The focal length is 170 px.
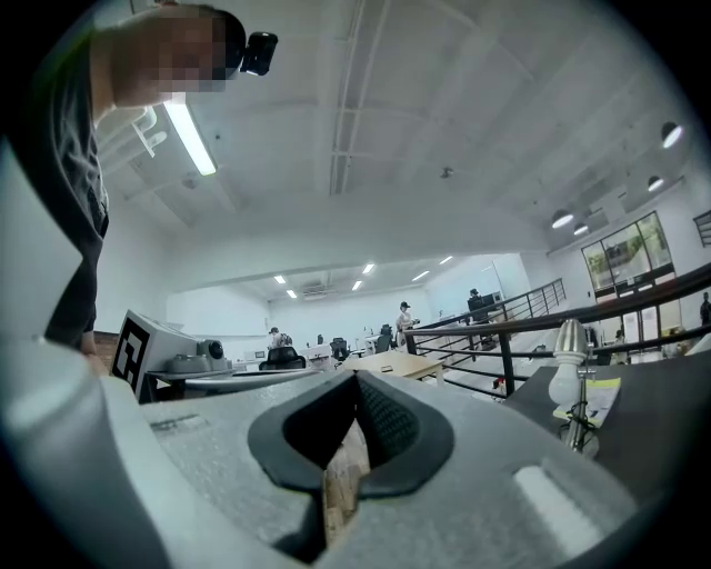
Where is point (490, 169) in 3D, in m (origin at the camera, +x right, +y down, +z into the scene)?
(2.629, -2.285, 2.413)

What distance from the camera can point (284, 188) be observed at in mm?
2276

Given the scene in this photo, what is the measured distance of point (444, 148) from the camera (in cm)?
207.1

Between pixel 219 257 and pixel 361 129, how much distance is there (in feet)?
8.763

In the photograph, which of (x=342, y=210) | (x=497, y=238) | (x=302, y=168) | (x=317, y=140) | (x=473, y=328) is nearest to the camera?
(x=473, y=328)

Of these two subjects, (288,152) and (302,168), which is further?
(302,168)

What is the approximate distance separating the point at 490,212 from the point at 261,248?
474.5cm

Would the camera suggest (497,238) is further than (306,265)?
Yes

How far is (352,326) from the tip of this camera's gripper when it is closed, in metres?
5.450

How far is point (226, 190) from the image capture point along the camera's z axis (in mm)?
1760

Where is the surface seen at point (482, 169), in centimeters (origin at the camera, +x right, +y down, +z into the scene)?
(243.9, -225.2, 244.1)

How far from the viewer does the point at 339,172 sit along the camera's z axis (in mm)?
2136

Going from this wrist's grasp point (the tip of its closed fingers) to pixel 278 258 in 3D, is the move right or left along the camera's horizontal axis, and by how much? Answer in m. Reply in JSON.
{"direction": "left", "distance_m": 1.123}

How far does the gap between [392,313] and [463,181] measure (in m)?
4.219

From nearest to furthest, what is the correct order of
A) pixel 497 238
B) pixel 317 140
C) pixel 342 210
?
1. pixel 317 140
2. pixel 342 210
3. pixel 497 238

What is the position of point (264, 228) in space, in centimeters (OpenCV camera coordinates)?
(-139.5, -84.5, 226.3)

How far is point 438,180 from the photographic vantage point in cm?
275.2

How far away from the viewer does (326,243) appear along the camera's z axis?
239.7cm

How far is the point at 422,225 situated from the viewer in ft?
9.006

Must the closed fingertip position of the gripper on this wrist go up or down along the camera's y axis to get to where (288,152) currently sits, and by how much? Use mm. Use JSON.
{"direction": "up", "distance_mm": 1745}

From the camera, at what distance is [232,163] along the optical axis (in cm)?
160.1

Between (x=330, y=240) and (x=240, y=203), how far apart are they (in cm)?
159.3

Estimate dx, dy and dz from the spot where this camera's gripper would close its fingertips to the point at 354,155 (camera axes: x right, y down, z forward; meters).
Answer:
(-0.027, -1.553, 1.552)

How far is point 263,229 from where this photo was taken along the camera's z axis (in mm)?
2258

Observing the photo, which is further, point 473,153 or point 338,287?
point 338,287

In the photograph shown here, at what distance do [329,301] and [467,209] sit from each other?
458.0 cm

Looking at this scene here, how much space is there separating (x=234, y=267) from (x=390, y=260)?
91.46 inches
